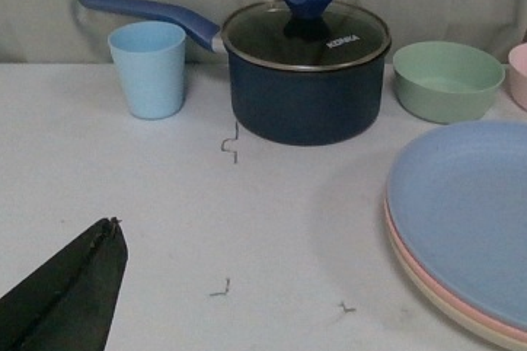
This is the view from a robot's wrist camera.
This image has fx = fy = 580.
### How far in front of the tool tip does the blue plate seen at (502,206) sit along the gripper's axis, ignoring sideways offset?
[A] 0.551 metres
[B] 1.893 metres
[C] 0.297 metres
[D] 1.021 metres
C

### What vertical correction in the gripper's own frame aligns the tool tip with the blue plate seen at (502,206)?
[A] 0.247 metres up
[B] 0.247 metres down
B

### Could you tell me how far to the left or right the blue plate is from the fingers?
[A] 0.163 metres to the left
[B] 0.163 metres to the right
B

